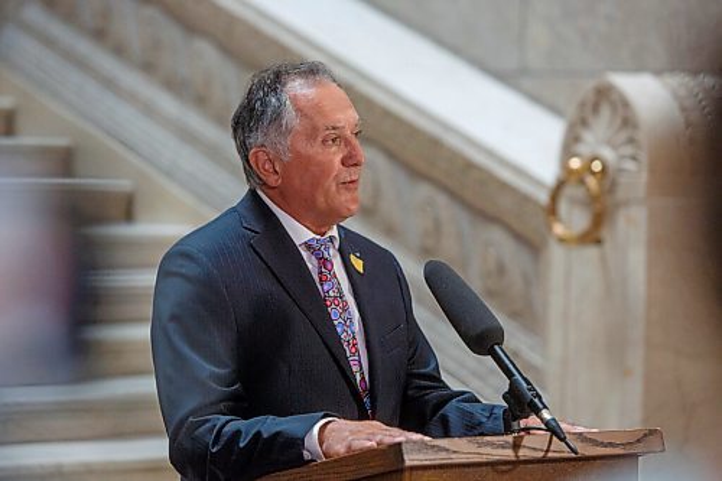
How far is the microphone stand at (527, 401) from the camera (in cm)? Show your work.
Edges: (520, 376), (575, 454)
True size parallel to the image plane ≈ 16.4 cm
Apparent size = √((575 - 520)² + (454 - 376)²) = 95 px
Focal length ≈ 3570 px
Distance = focal length × true size / apparent size = 3570 × 16.4 / 95 = 616.3 cm
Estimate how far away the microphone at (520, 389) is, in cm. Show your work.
Edges: (428, 261), (577, 453)
True size parallel to the image plane ≈ 42.6 cm
Apparent size = √((577 - 428)² + (453 - 261)²) = 243 px
Distance = focal length × true size / apparent size = 3570 × 42.6 / 243 = 625.9 cm
